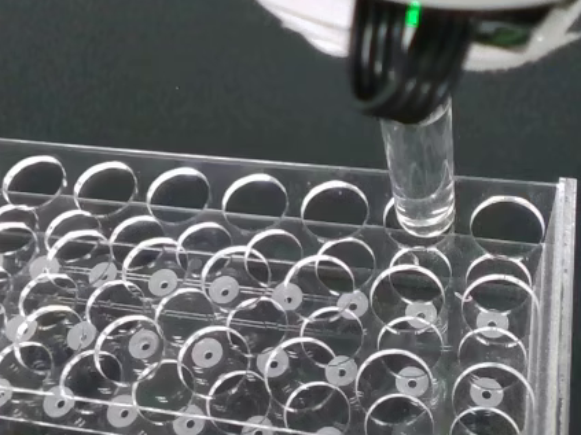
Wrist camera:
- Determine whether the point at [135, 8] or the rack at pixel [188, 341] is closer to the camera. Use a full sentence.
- Between the point at [135, 8] and the rack at pixel [188, 341], the one that comes first in depth is the rack at pixel [188, 341].
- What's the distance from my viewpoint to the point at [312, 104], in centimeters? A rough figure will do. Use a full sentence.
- In this image, the depth of the point at [312, 104] is roughly 35 centimeters.
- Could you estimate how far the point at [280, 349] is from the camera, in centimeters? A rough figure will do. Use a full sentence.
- The z-distance from the camera to the point at [280, 349] is 29 centimeters.
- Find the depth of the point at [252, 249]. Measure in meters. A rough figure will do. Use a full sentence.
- Along the camera's viewing axis, the point at [252, 249] is 0.30 meters out.
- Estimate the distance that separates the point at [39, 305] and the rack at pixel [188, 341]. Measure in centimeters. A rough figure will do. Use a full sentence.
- The point at [39, 305] and the rack at pixel [188, 341] sit about 6 centimeters from each other.
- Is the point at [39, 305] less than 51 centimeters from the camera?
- Yes
